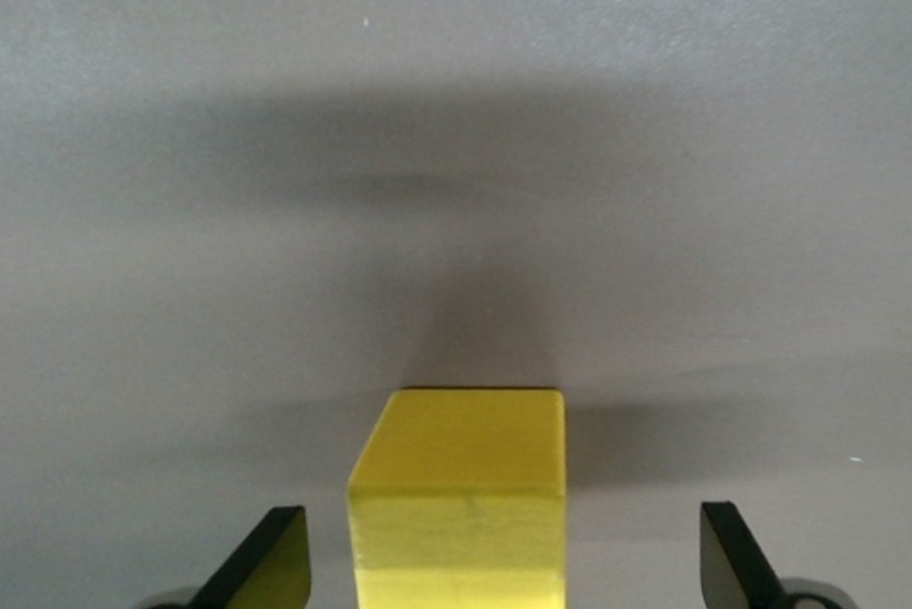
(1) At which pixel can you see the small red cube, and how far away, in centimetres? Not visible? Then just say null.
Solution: null
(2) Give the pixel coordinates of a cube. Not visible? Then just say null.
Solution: (457,521)
